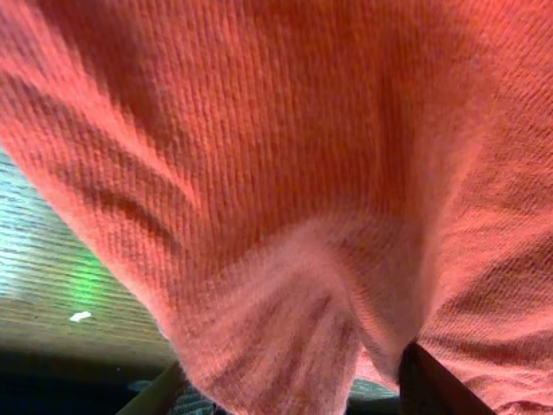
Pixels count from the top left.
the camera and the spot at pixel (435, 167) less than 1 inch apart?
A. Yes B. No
B. No
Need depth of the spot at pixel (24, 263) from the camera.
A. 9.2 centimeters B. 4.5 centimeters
A. 9.2 centimeters
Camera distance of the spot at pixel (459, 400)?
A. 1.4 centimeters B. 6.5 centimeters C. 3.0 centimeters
B. 6.5 centimeters
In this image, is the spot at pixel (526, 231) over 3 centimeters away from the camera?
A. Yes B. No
A. Yes
